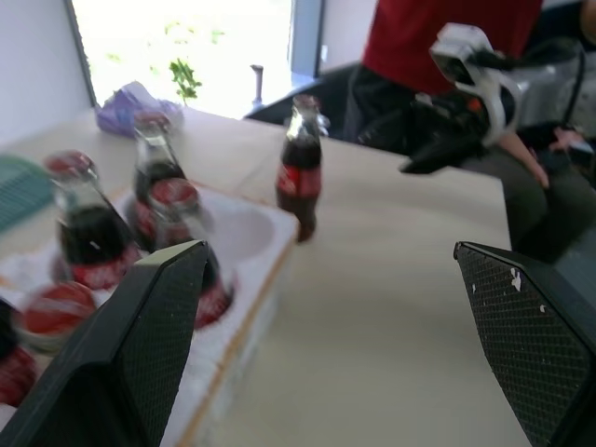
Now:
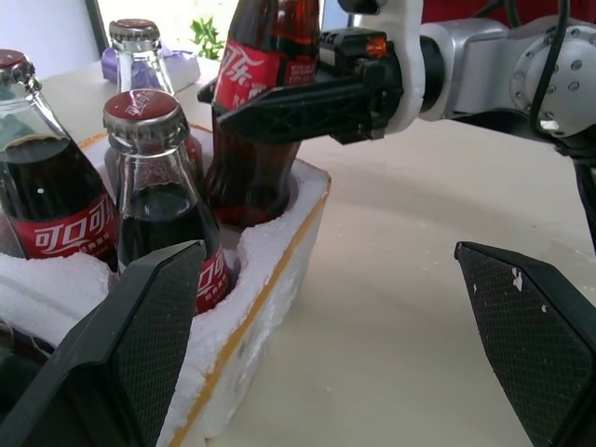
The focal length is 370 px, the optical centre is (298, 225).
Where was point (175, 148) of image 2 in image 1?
[193, 216]
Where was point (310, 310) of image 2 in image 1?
[287, 324]
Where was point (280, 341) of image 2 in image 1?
[265, 349]
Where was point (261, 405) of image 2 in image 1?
[252, 397]
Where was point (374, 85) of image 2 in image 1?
moved
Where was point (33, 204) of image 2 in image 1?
[86, 254]
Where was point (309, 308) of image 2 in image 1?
[286, 322]
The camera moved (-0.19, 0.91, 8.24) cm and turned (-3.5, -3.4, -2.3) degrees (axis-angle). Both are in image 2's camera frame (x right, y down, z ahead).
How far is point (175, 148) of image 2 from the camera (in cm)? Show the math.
Same point in image 1: (193, 216)
Lens distortion: small
With the camera's turn undone = (193, 216) rotated by (3.5, 3.4, 2.3) degrees = (217, 190)
Parallax in x = 217 − 175 = 42 px
Pixels from centre = 217 − 298 = -81 px
Depth = (focal length × move right − pixels from centre × move ahead) / parallax = (370 × (-0.19) − (-81) × 8.24) / 42 = (-70.3 − (-667.44)) / 42 = 597.14 / 42 = 14.2 cm
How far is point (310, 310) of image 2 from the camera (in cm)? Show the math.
Same point in image 1: (287, 324)
Lens distortion: small
With the camera's turn undone = (287, 324) rotated by (3.5, 3.4, 2.3) degrees = (306, 300)
Parallax in y = 300 − 310 = -10 px
Pixels from centre = 300 − 225 = 75 px
Depth = (focal length × move down − pixels from centre × move ahead) / parallax = (370 × 0.91 − 75 × 8.24) / (-10) = (336.7 − 618) / (-10) = -281.3 / (-10) = 28.1 cm
